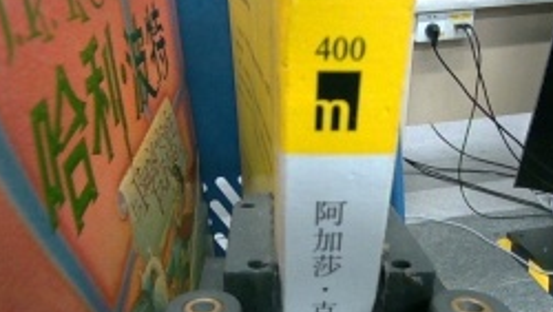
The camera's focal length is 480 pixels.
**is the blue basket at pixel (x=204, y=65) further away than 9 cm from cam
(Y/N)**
Y

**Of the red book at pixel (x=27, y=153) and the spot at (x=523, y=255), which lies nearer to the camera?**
The nearer one is the red book at pixel (x=27, y=153).

